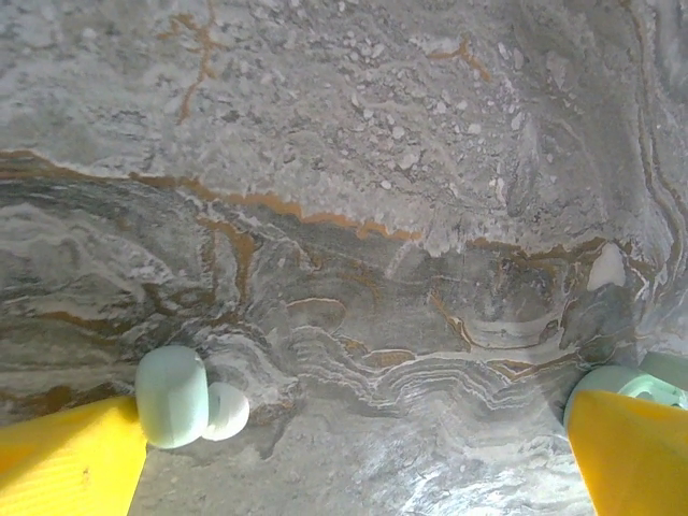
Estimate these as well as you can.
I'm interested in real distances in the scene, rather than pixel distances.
The direct distance between the spot at (162, 383) and the spot at (273, 315) works out to 1in.
The distance from the camera to the spot at (162, 383) is 3in.
As the crow flies, the spot at (255, 438) to the spot at (70, 429) is 2in.
For the spot at (212, 462) versus the spot at (70, 429), closer to the camera is the spot at (70, 429).
Seen from the camera, the spot at (273, 315) lies at a depth of 4in.
The spot at (255, 438) appears at a camera distance of 4in.
